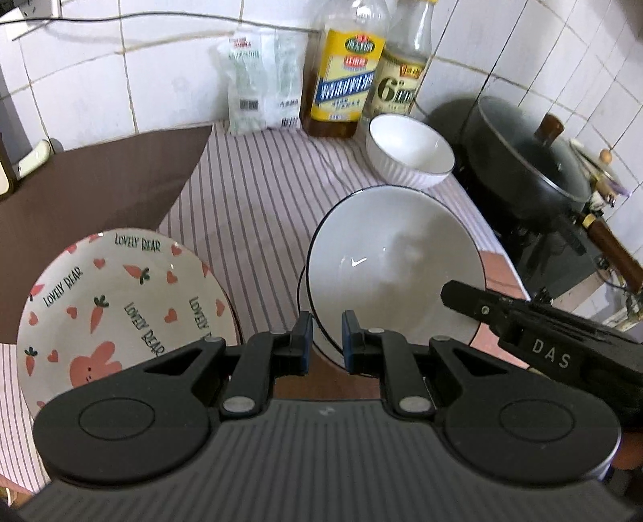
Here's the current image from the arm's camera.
What's the range from the camera to the spot at column 234, row 132? In inches, please. No need to be exact. Answer: 15 in
Next: the spot at column 403, row 358 or the spot at column 396, row 265, which is closer to the camera? Answer: The spot at column 403, row 358
Give me the depth of the spot at column 324, row 255. In inches, please. No need to be exact. Answer: 7 in
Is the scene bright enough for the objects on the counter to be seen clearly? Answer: Yes, the scene is well lit and the objects on the counter are clearly visible.
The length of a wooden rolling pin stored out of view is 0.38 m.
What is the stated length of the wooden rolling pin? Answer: 0.38 m
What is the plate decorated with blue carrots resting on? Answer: The carrots on the plate are red-orange rather than blue, and the plate rests on a striped cloth.
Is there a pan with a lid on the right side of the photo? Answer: Yes, a dark pan with a lid is on the right side.
Report the depth value at the spot at column 192, row 161. In inches, please. No need to be exact. Answer: 13 in
